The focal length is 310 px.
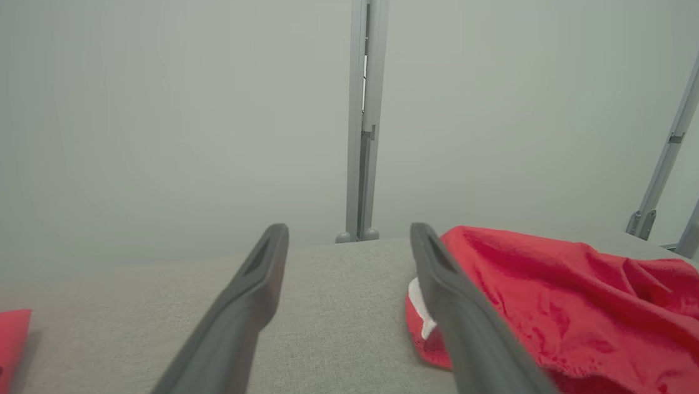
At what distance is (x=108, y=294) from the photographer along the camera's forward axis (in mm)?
342

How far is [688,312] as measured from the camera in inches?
10.74

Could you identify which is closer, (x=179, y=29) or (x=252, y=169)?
(x=179, y=29)

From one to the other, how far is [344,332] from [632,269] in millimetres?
291

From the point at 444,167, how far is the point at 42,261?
2.834 ft

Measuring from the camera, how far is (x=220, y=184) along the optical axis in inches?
24.82

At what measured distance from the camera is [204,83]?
1.818 ft

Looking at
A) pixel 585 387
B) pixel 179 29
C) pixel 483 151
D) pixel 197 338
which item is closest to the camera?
pixel 197 338

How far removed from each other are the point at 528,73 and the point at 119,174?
2.914 ft

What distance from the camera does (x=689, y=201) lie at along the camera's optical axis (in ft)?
2.930

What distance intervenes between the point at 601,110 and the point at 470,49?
438 mm

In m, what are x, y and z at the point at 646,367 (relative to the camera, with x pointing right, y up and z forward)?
(0.227, -0.131, 0.227)

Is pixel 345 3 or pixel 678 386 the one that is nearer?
pixel 678 386

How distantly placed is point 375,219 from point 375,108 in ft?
0.870

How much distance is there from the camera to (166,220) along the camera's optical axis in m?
0.629

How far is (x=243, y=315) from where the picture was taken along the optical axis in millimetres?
70

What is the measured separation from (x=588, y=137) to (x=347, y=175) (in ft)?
2.197

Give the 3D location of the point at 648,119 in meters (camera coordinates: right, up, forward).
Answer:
(0.853, 0.220, 0.840)

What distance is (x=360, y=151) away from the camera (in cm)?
68.8

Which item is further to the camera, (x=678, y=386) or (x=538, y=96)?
(x=538, y=96)

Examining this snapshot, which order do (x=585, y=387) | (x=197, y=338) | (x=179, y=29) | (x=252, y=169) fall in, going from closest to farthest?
(x=197, y=338)
(x=585, y=387)
(x=179, y=29)
(x=252, y=169)

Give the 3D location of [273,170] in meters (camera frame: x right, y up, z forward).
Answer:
(-0.157, 0.055, 0.646)

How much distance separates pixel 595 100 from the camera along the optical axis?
0.774m
